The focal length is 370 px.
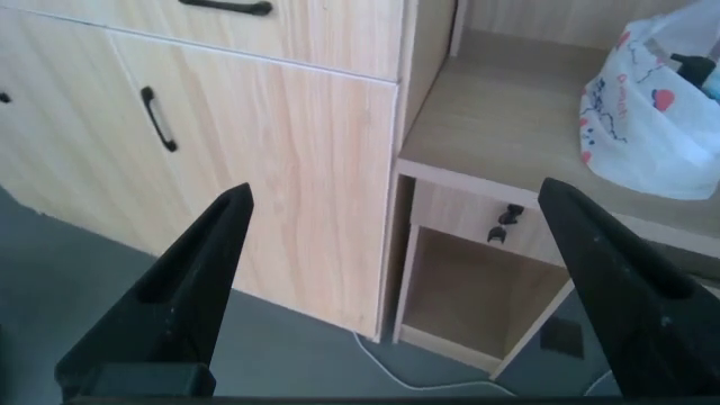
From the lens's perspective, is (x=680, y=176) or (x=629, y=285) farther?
(x=680, y=176)

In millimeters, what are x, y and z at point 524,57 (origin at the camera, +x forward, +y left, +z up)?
(680, -303, 291)

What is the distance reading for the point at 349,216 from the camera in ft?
2.072

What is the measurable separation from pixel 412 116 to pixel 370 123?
3.27 inches

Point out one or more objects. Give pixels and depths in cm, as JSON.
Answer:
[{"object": "cabinet doors", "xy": [281, 179], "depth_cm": 62.2}]

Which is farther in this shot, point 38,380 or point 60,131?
point 38,380

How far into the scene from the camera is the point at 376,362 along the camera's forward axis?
0.992 metres

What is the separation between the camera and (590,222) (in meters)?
0.104

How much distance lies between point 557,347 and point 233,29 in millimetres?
1076

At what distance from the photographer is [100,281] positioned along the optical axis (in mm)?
1126

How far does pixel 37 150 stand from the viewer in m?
0.862

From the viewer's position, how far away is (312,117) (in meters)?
0.505

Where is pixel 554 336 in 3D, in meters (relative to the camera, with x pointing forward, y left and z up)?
(1.033, -0.538, -0.340)

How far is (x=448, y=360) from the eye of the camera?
1000 millimetres

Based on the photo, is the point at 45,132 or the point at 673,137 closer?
the point at 673,137

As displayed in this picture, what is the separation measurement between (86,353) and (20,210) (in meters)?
1.669

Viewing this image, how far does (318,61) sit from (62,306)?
3.735 feet

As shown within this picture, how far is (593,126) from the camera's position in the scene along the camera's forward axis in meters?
0.513
